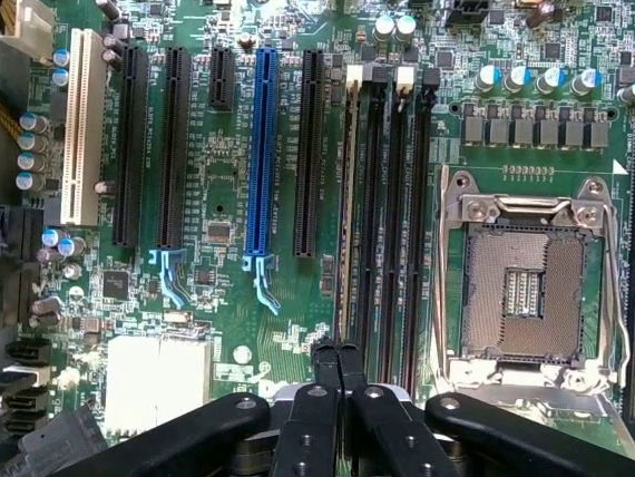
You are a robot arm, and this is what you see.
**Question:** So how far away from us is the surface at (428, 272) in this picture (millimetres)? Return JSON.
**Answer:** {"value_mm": 192}

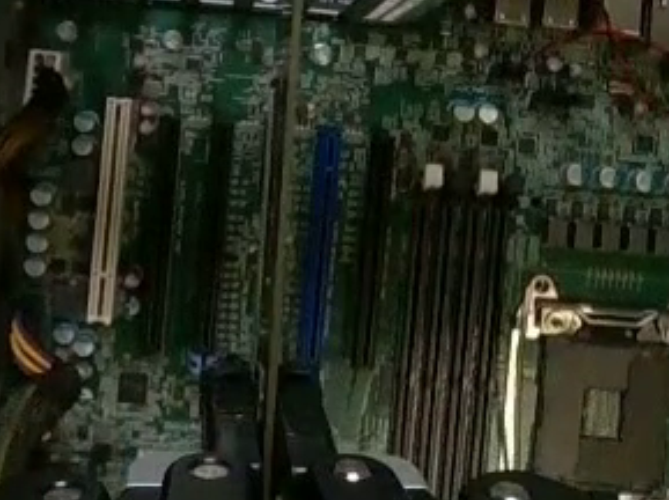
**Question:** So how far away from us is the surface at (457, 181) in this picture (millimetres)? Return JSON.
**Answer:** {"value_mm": 349}

